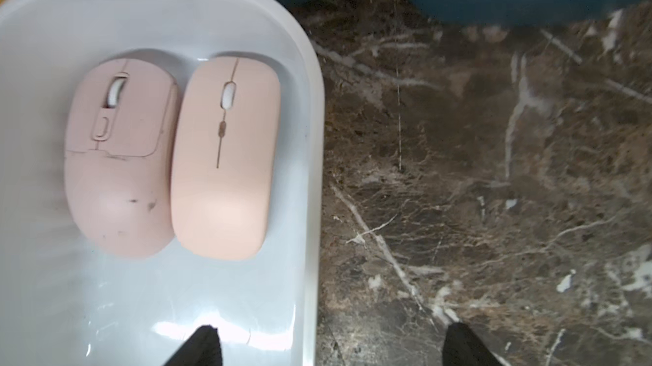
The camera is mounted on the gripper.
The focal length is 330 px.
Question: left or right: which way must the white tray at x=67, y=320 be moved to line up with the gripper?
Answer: right

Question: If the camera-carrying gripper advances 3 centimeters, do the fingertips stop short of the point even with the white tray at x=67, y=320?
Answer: yes

